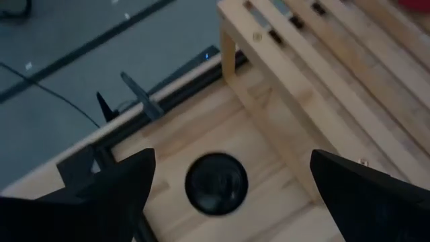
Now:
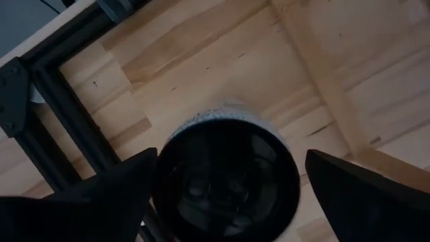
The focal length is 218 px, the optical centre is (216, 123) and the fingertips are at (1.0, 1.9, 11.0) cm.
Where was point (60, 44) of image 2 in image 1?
[117, 134]
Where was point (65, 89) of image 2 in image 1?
[114, 162]
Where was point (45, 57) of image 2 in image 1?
[107, 142]
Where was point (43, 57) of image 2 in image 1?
[105, 142]
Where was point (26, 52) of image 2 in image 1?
[96, 139]
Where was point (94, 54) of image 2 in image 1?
[136, 140]
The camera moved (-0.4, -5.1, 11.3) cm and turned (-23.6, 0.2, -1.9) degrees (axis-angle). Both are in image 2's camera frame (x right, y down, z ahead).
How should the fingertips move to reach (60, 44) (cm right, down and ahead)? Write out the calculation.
Same point in image 1: (117, 134)
Lens distortion: small
Without the rotation = (117, 134) rotated by (23.6, -0.2, 1.9) degrees = (110, 37)
Disparity in x = 110 − 60 = 50 px
Pixels from centre = 110 − 216 = -106 px
Depth = (focal length × move right − pixels from centre × move ahead) / disparity = (218 × (-0.4) − (-106) × 11.3) / 50 = (-87.2 − (-1197.8)) / 50 = 1110.6 / 50 = 22.2 cm
Right of the camera ≈ -16.1 cm
Down from the camera ≈ -8.2 cm
From the fingertips = (right, down, depth) − fingertips = (-16.1, -8.2, 22.2) − (1.0, 1.9, 11.0) = (-17.1, -10.1, 11.2) cm
Between the fingers? no
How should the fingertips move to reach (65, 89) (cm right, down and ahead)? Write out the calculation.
Same point in image 1: (114, 162)
Lens distortion: small
Without the rotation = (114, 162) rotated by (23.6, -0.2, 1.9) degrees = (112, 67)
Disparity in x = 112 − 65 = 47 px
Pixels from centre = 112 − 216 = -104 px
Depth = (focal length × move right − pixels from centre × move ahead) / disparity = (218 × (-0.4) − (-104) × 11.3) / 47 = (-87.2 − (-1175.2)) / 47 = 1088 / 47 = 23.1 cm
Right of the camera ≈ -16.2 cm
Down from the camera ≈ -3.7 cm
From the fingertips = (right, down, depth) − fingertips = (-16.2, -3.7, 23.1) − (1.0, 1.9, 11.0) = (-17.2, -5.6, 12.1) cm
Between the fingers? no
